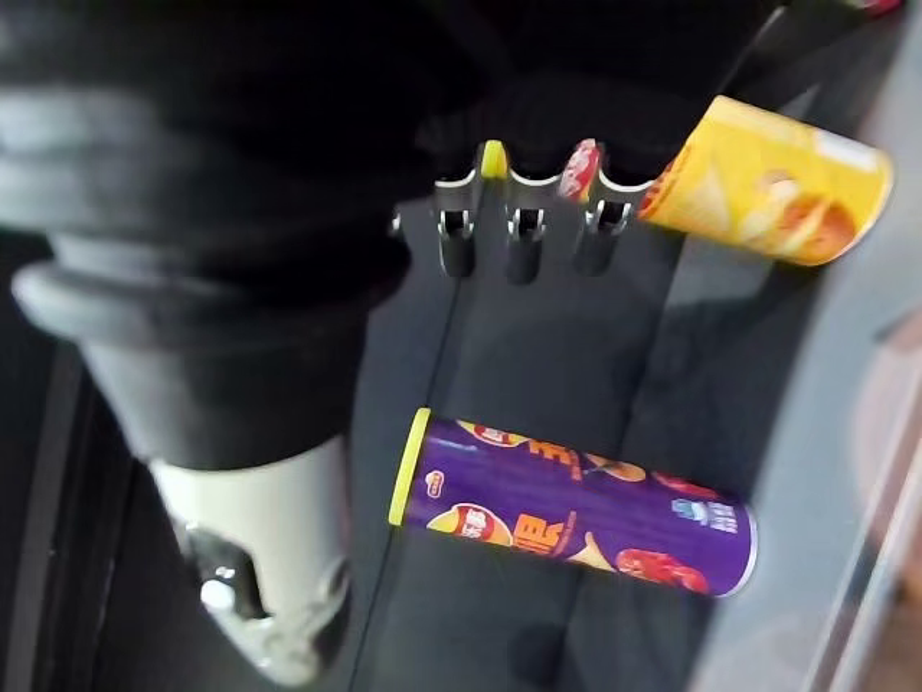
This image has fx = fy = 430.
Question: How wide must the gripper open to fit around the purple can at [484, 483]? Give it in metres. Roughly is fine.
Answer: approximately 0.05 metres

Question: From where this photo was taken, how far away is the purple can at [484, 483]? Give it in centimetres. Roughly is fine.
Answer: approximately 21 centimetres

